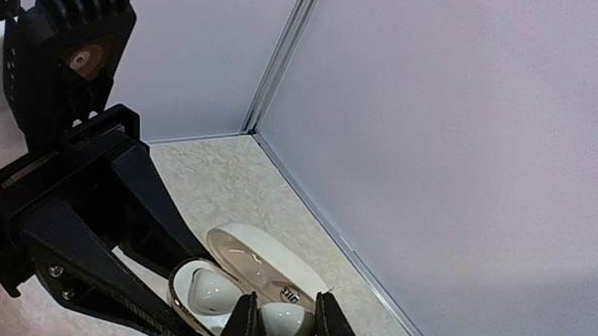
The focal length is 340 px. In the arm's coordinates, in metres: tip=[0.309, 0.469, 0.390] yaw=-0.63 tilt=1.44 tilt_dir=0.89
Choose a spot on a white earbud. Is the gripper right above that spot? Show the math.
White earbud: at (215, 294)
Where the gripper would land: (285, 308)
Gap right in the image ≈ -0.020 m
Gap up in the image ≈ 0.007 m
Image right, in the arm's axes = (cos(yaw), sin(yaw)) = (cos(-0.63), sin(-0.63)) = (0.808, -0.589)
Image up, in the arm's axes = (-sin(yaw), cos(yaw)) = (0.589, 0.808)
Move = gap right * image right + gap up * image up = -0.020 * (0.808, -0.589) + 0.007 * (0.589, 0.808) = (-0.012, 0.017) m
Target = tip + move = (0.309, 0.469) + (-0.012, 0.017) = (0.297, 0.486) m
Length of the move = sqrt((-0.012)^2 + 0.017^2) = 0.021 m
Lined up (within 0.02 m)? 0.021 >= 0.02, so no
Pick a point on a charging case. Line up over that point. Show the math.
Charging case: at (252, 258)
Where the gripper would land: (285, 308)
Gap right in the image ≈ -0.011 m
Gap up in the image ≈ 0.017 m
Image right, in the arm's axes = (cos(yaw), sin(yaw)) = (cos(-0.63), sin(-0.63)) = (0.808, -0.589)
Image up, in the arm's axes = (-sin(yaw), cos(yaw)) = (0.589, 0.808)
Move = gap right * image right + gap up * image up = -0.011 * (0.808, -0.589) + 0.017 * (0.589, 0.808) = (0.001, 0.020) m
Target = tip + move = (0.309, 0.469) + (0.001, 0.020) = (0.310, 0.489) m
Length of the move = sqrt(0.001^2 + 0.020^2) = 0.02002 m
Lined up before moving (within 0.02 m)? 0.02002 >= 0.02, so no
